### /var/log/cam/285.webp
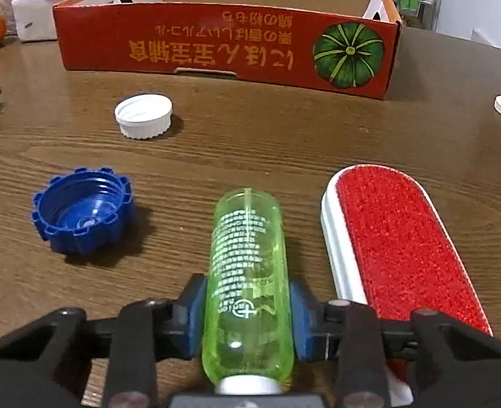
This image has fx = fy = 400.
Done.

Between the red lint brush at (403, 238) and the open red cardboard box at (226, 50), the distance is 236 millimeters.
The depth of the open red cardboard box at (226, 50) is 325 millimeters.
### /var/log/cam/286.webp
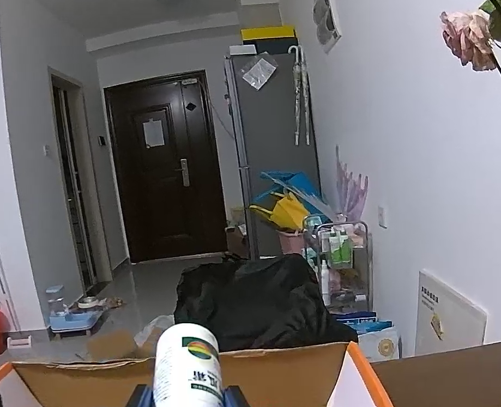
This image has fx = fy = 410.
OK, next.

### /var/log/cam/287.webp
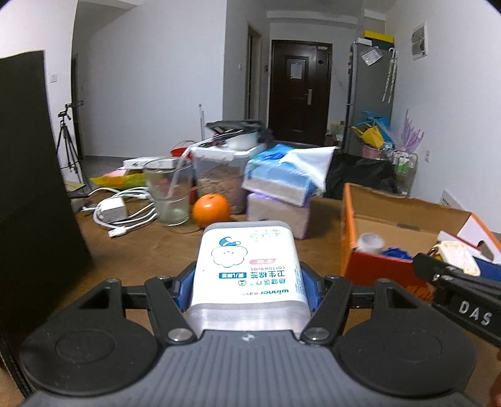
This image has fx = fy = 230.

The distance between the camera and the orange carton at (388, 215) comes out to 424 millimeters.
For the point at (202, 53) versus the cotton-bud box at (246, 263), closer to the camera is the cotton-bud box at (246, 263).
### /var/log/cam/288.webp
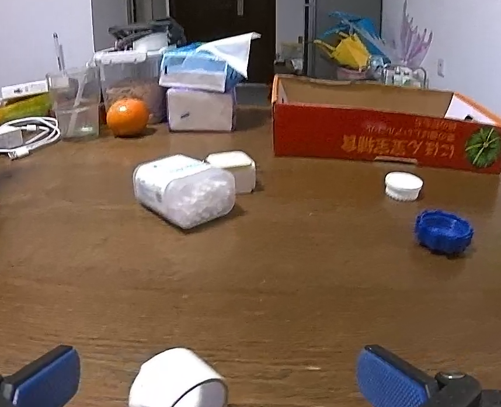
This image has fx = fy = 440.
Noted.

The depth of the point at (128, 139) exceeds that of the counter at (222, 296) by 327 millimeters.
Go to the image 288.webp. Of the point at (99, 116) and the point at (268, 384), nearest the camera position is the point at (268, 384).
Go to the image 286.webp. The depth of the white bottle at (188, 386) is 121 millimeters.
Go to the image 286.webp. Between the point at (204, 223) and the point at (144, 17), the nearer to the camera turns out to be the point at (144, 17).
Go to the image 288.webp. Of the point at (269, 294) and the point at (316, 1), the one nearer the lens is the point at (269, 294).
